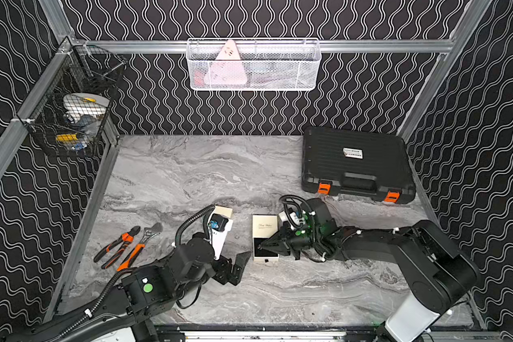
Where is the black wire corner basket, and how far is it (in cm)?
(68, 114), 84.6 cm
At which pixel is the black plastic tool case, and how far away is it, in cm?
(335, 162), 106.5 cm
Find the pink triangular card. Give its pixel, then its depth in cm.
(229, 69), 87.8 cm
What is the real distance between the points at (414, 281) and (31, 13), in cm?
106.9
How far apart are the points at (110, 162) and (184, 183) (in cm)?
32.1
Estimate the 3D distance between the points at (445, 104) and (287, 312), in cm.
84.4
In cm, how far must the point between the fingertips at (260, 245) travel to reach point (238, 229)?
11.7
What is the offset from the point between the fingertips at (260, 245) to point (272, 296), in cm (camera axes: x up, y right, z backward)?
-13.5, 3.2, 3.3
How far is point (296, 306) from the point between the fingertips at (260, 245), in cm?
18.7
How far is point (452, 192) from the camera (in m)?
0.974
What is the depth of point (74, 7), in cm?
88.3
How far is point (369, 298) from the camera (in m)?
0.845
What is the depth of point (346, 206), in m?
1.036
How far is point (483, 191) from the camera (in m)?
0.834
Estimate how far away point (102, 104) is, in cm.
81.5
